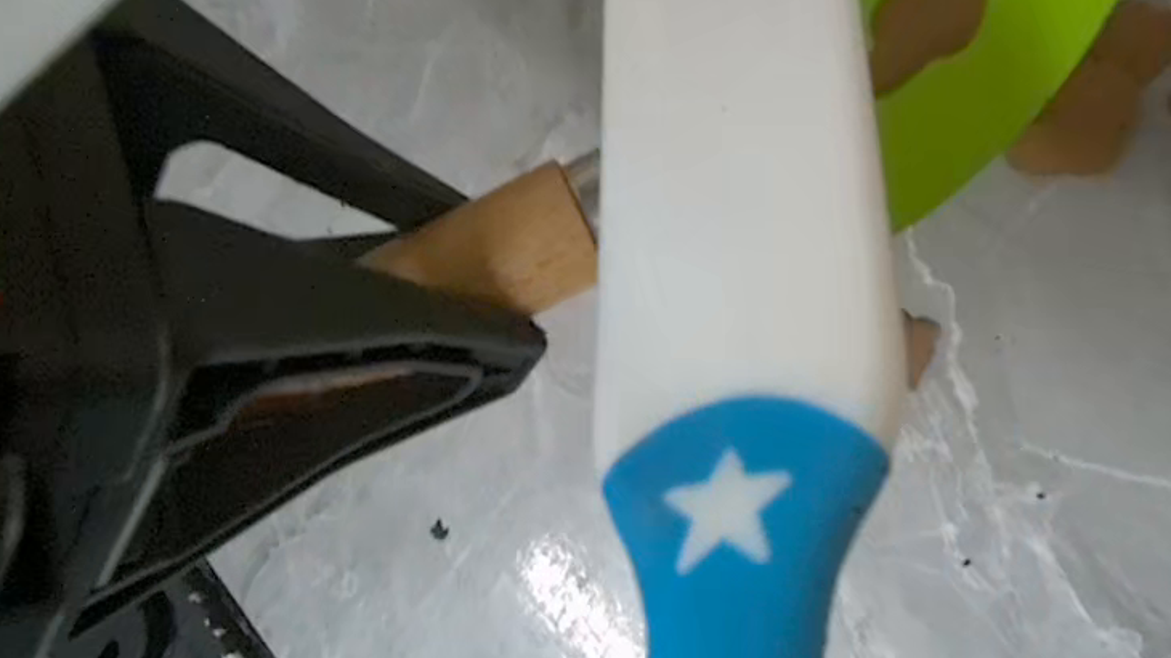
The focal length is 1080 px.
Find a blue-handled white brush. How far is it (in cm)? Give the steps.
Pixel: (748, 328)
Edges: (614, 516), (861, 518)
Size in the image = sqrt((861 - 614)^2 + (518 - 516)^2) = 247 px
Actual size: about 2.4 cm
Depth = focal length * actual size / size in the image = 1080 * 2.4 / 247 = 10.5 cm
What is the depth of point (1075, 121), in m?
0.280
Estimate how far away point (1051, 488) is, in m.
0.266
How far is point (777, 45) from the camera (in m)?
0.132
